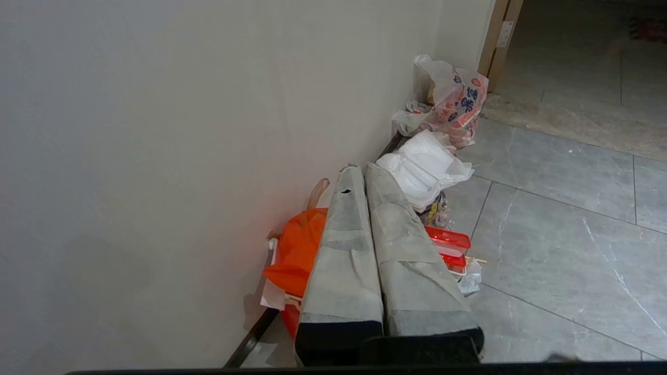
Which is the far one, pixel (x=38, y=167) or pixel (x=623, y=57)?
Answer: pixel (x=623, y=57)
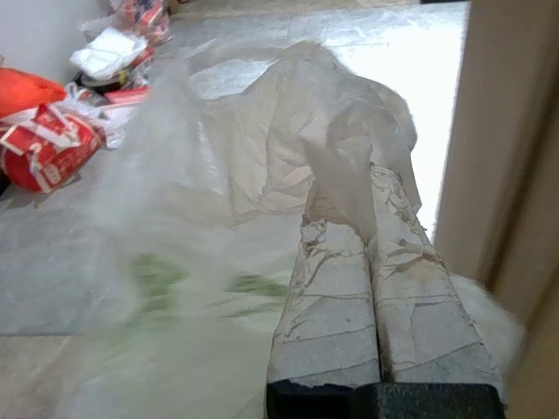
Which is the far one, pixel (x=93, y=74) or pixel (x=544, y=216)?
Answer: pixel (x=93, y=74)
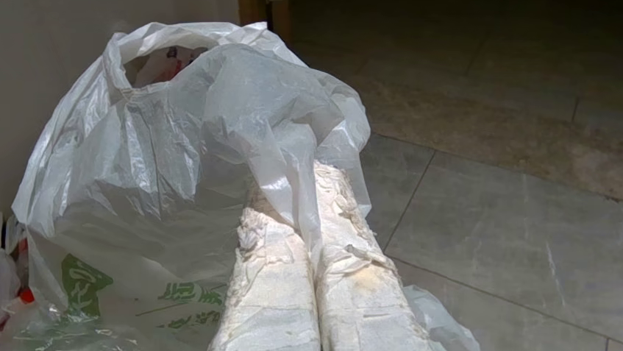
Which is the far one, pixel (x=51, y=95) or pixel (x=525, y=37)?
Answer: pixel (x=525, y=37)
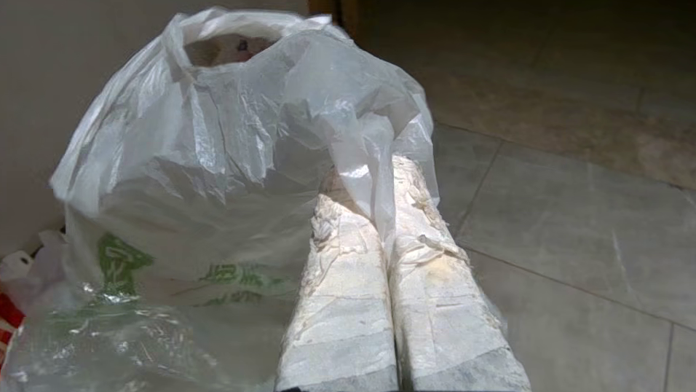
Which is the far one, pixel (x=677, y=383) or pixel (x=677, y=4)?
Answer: pixel (x=677, y=4)
